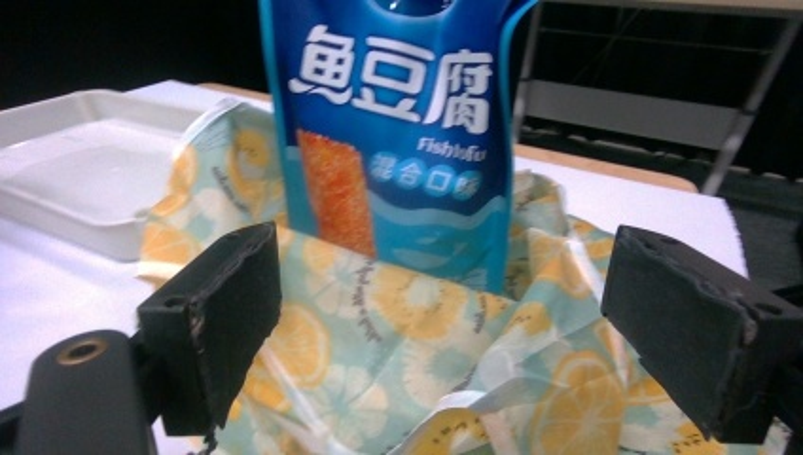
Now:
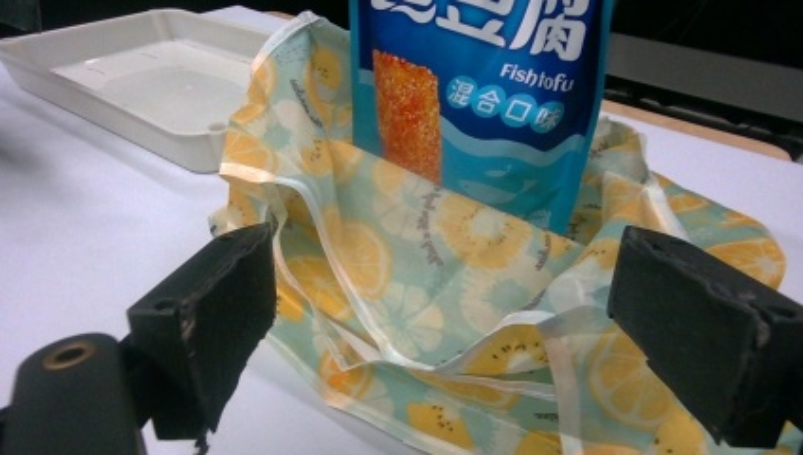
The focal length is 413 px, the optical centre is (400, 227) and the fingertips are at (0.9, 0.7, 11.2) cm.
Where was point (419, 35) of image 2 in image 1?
[338, 114]
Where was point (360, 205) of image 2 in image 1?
[294, 287]
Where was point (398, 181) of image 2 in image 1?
[330, 258]
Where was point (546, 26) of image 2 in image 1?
[454, 103]
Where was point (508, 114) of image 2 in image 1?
[430, 185]
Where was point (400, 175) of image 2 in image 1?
[332, 252]
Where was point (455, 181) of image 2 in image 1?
[389, 250]
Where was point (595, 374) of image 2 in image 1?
[537, 444]
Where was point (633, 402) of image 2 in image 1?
out of view
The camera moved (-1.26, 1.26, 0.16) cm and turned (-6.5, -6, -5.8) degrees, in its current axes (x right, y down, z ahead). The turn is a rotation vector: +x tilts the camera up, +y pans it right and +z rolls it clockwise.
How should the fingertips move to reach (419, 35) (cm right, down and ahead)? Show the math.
Match in image 1: (338, 114)
Lens distortion: small
Without the rotation = (338, 114) rotated by (6.5, 6, 5.8) degrees = (395, 59)
Shift in x = 395 - 419 = -24 px
Pixels from centre = 395 - 400 = -5 px
Depth = (focal length * move right - pixels from centre * move ahead) / shift = (413 * (-1.26) - (-5) * 0.16) / (-24) = (-520.38 - (-0.8)) / (-24) = -519.58 / (-24) = 21.6 cm
Right of the camera = (x - centre x) * depth / focal length = (419 - 400) * 21.6 / 413 = 1.0 cm
Down from the camera = (y - centre y) * depth / focal length = (35 - 227) * 21.6 / 413 = -10.0 cm
From the fingertips = (right, down, depth) - fingertips = (1.0, -10.0, 21.6) - (0.9, 0.7, 11.2) = (0.1, -10.7, 10.4) cm
Between the fingers? no
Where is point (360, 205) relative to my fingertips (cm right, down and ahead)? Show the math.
Match in image 1: (294, 287)
Lens distortion: small
Without the rotation = (294, 287) rotated by (6.5, 6, 5.8) degrees = (337, 230)
Shift in y = 230 - 205 = 25 px
Pixels from centre = 230 - 227 = 3 px
Depth = (focal length * move down - pixels from centre * move ahead) / shift = (413 * 1.26 - 3 * 0.16) / 25 = (520.38 - 0.48) / 25 = 519.9 / 25 = 20.8 cm
Right of the camera = (x - centre x) * depth / focal length = (360 - 400) * 20.8 / 413 = -2.0 cm
Down from the camera = (y - centre y) * depth / focal length = (205 - 227) * 20.8 / 413 = -1.1 cm
From the fingertips = (right, down, depth) - fingertips = (-2.0, -1.1, 20.8) - (0.9, 0.7, 11.2) = (-2.9, -1.8, 9.6) cm
Between the fingers? no
